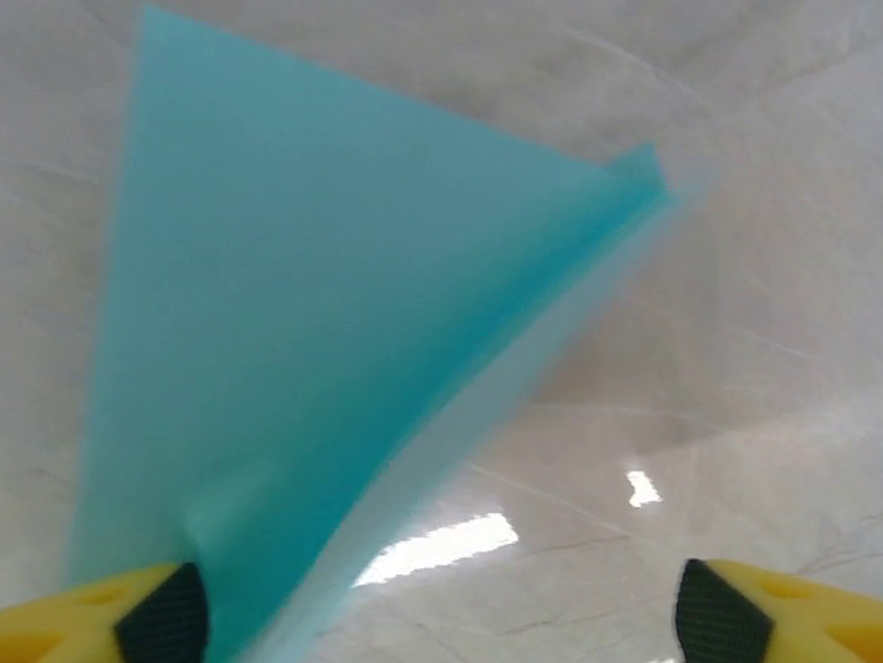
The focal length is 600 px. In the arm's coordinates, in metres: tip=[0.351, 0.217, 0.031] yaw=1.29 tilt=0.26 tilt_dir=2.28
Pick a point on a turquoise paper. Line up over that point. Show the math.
Turquoise paper: pixel (332, 245)
Spot straight below the gripper: (425, 531)
Gap right in the picture ≈ -0.014 m
Gap up in the picture ≈ 0.052 m
Picture right, in the arm's axes = (cos(yaw), sin(yaw)) = (cos(1.29), sin(1.29)) = (0.277, 0.961)
Picture up, in the arm's axes = (-sin(yaw), cos(yaw)) = (-0.961, 0.277)
Move = gap right * picture right + gap up * picture up = -0.014 * (0.277, 0.961) + 0.052 * (-0.961, 0.277) = (-0.054, 0.001) m
Target = tip + move = (0.351, 0.217) + (-0.054, 0.001) = (0.297, 0.218) m
Distance to move = sqrt((-0.054)^2 + 0.001^2) = 0.054 m
Lined up before moving (within 0.02 m)? 0.054 >= 0.02, so no
